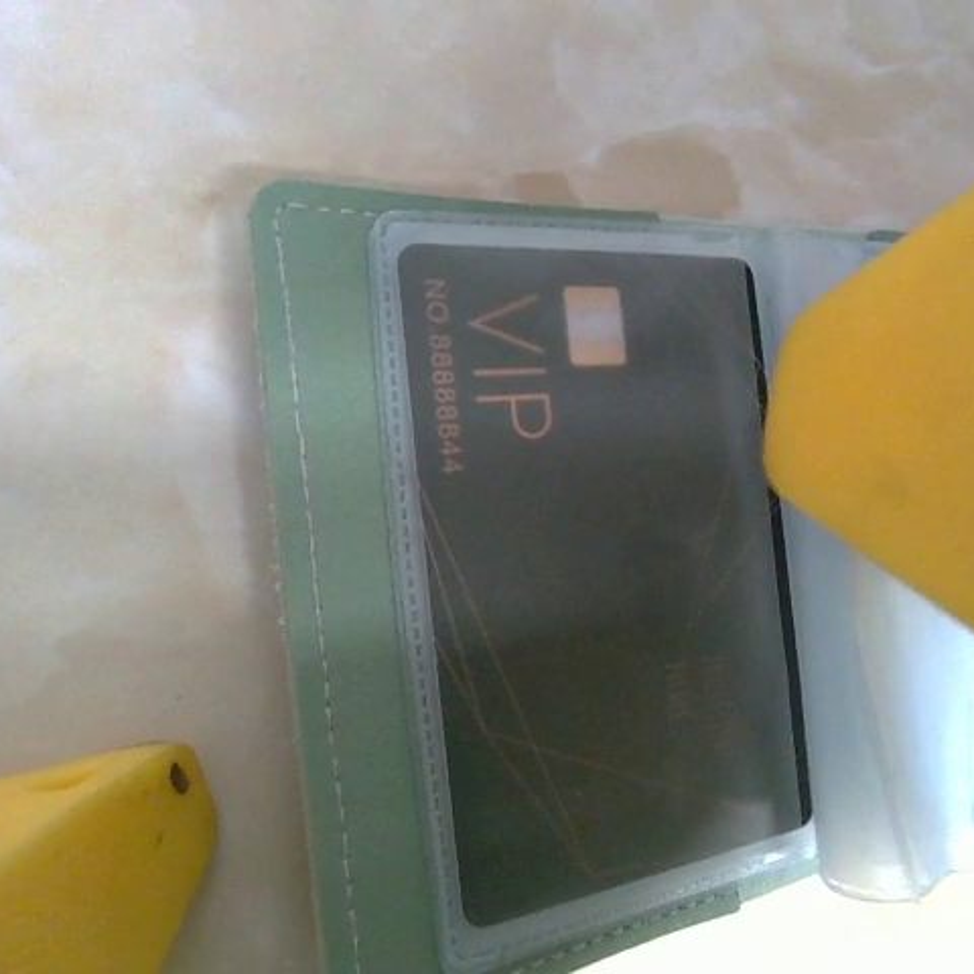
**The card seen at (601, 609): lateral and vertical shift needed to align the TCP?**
0.001 metres to the right; 0.011 metres up

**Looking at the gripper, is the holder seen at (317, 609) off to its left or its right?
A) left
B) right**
A) left

